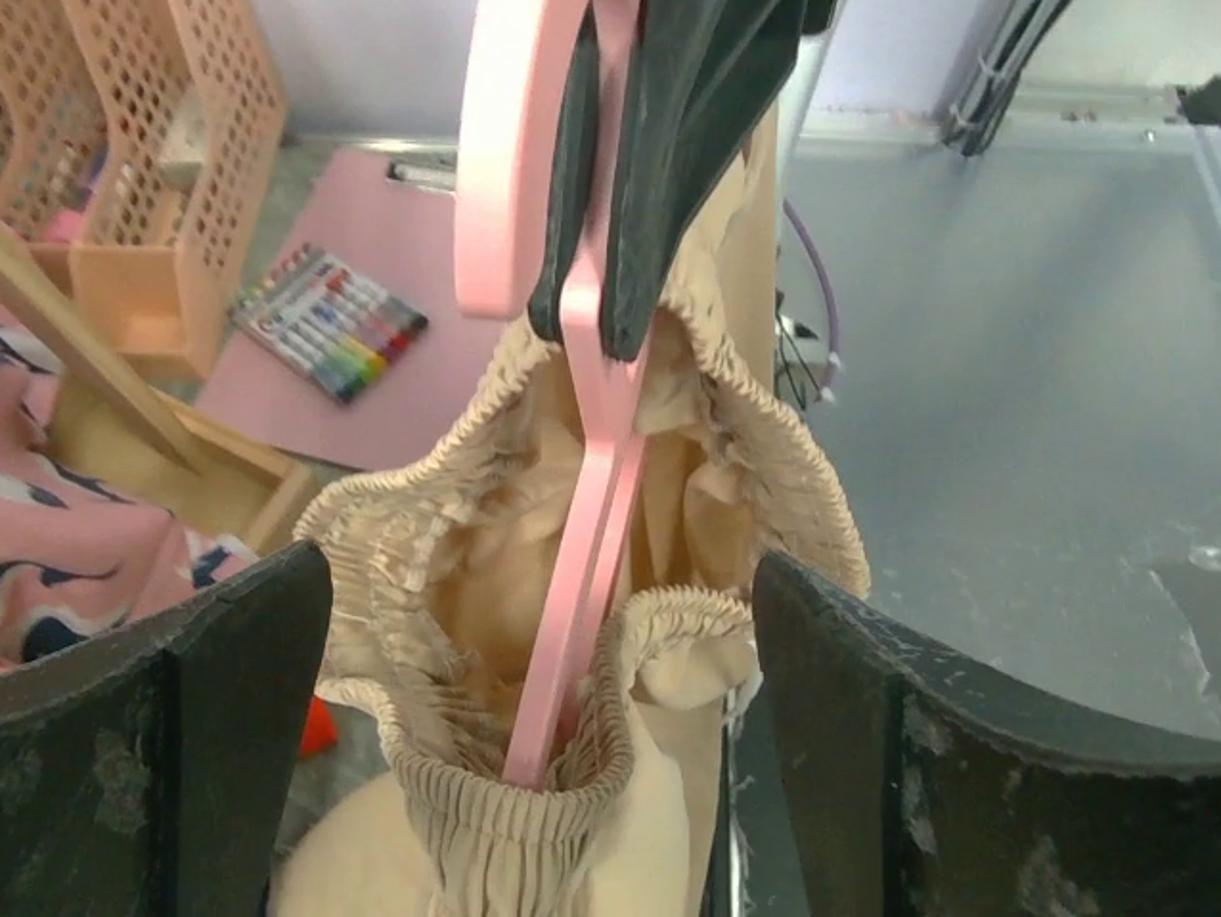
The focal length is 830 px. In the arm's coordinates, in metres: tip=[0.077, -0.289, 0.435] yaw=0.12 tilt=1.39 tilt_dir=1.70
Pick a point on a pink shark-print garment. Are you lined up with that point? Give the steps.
Pink shark-print garment: pixel (4, 558)
Spot straight below the gripper: (549, 612)
Gap right in the picture ≈ -0.194 m
Gap up in the picture ≈ 0.048 m
Picture right, in the arm's axes = (cos(yaw), sin(yaw)) = (cos(0.12), sin(0.12)) = (0.993, 0.120)
Picture up, in the arm's axes = (-sin(yaw), cos(yaw)) = (-0.120, 0.993)
Move = gap right × picture right + gap up × picture up = -0.194 × (0.993, 0.120) + 0.048 × (-0.120, 0.993) = (-0.198, 0.024) m
New position = tip + move = (0.077, -0.289) + (-0.198, 0.024) = (-0.121, -0.265) m
Length of the move = √((-0.198)² + 0.024²) = 0.199 m
Lined up (within 0.02 m)? 0.199 ≥ 0.02, so no
